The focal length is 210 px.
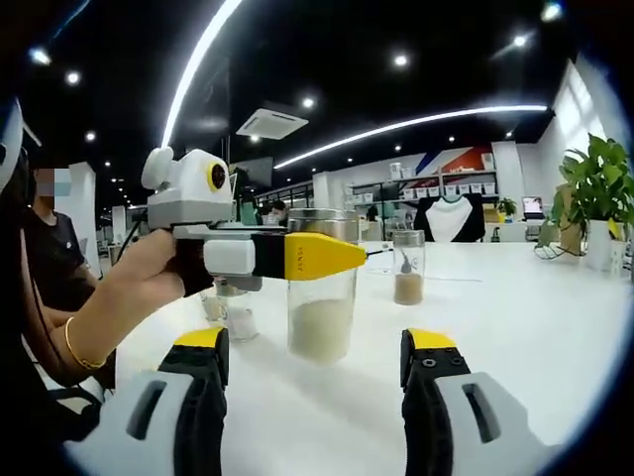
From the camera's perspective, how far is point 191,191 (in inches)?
5.34

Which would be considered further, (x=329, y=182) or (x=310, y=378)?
(x=329, y=182)

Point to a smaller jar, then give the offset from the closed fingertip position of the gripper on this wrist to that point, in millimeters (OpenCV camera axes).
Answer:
(229, 316), offset (-118, 43, 106)

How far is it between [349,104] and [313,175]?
9.302 ft

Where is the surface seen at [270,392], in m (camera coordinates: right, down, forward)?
(-0.040, 0.142, 0.151)

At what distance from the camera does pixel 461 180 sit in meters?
3.83

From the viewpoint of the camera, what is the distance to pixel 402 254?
31.3 centimetres

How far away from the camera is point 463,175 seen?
12.390ft

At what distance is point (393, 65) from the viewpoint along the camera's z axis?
76.34 inches

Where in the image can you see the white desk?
(515, 327)

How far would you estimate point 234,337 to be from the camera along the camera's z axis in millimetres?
239

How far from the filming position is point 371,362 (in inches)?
7.36

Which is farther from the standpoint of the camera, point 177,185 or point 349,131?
point 349,131

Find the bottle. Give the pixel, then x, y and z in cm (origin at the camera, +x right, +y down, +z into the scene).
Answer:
(321, 289), at (0.5, 3.5, 14.1)

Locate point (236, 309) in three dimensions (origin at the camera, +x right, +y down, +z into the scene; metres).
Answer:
(-0.097, 0.089, 0.235)

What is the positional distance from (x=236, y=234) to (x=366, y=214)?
5.81 m

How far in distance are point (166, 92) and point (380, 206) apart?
4119 millimetres

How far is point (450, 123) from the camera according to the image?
3.42 metres

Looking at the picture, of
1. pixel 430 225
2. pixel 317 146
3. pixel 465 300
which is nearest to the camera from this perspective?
pixel 465 300

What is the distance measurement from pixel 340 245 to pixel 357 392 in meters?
0.14
